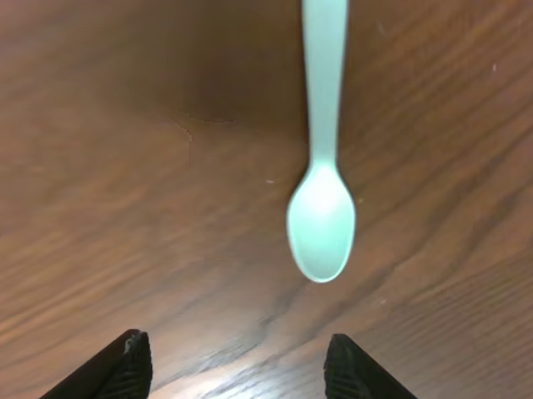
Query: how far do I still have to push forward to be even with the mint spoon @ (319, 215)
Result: 4 in.
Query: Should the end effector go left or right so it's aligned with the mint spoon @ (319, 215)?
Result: Right.
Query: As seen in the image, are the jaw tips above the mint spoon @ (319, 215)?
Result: No.
